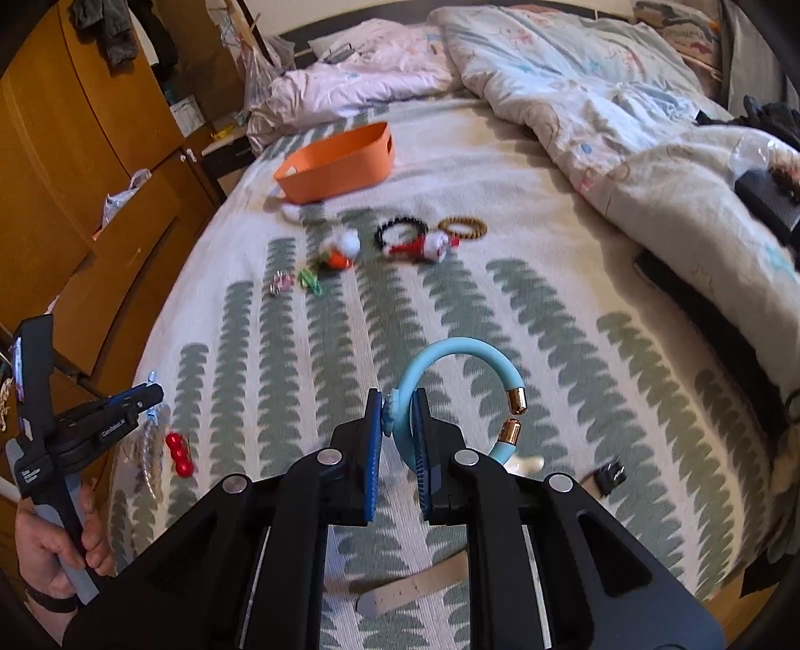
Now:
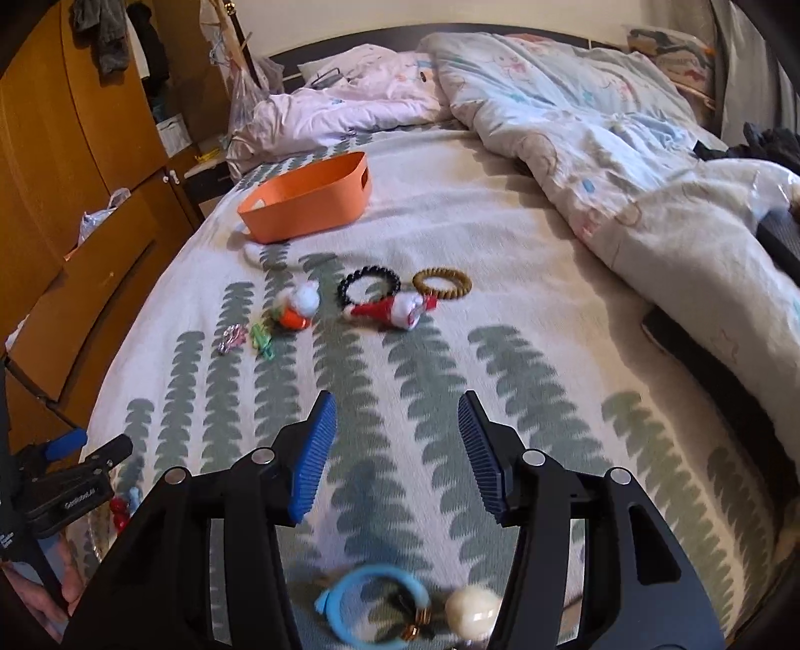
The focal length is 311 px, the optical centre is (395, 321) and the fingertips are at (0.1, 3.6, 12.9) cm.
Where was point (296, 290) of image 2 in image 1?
[340, 237]
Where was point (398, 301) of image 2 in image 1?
[428, 239]
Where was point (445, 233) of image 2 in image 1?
[463, 189]
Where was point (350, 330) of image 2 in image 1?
[389, 265]
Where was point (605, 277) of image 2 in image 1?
[600, 224]
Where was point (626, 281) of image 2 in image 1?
[619, 227]
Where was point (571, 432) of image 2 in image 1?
[571, 338]
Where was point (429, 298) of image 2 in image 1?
[453, 238]
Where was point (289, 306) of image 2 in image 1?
[335, 249]
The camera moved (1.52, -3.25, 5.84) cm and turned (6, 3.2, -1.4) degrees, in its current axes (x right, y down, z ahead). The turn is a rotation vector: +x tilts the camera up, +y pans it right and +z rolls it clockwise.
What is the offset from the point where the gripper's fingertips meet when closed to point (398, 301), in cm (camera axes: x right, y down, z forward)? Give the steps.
Same point in image 1: (428, 239)
Lens distortion: too large to triangulate
Depth ≈ 24.3 cm
Right of the camera = (x − centre x) × depth ÷ focal length = (398 − 395) × 24.3 ÷ 311 = 0.2 cm
Down from the camera = (y − centre y) × depth ÷ focal length = (301 − 321) × 24.3 ÷ 311 = -1.6 cm
From the fingertips = (right, down, depth) − fingertips = (0.2, -1.6, 24.3) − (0.1, 3.6, 12.9) = (0.1, -5.2, 11.4) cm
Would closing now pinch that exact spot? no
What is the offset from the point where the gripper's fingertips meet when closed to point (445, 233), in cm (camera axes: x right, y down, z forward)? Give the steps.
Same point in image 1: (463, 189)
Lens distortion: small
Corrected for the turn = (463, 189) rotated by (-6, -3.2, 1.4) degrees = (445, 228)
Shift in y = 228 − 233 = -5 px, too small to triangulate
Depth ≈ 33.9 cm
Right of the camera ≈ 5.7 cm
Down from the camera ≈ -9.9 cm
From the fingertips = (right, down, depth) − fingertips = (5.7, -9.9, 33.9) − (0.1, 3.6, 12.9) = (5.6, -13.5, 21.0) cm
Would closing now pinch that exact spot? no
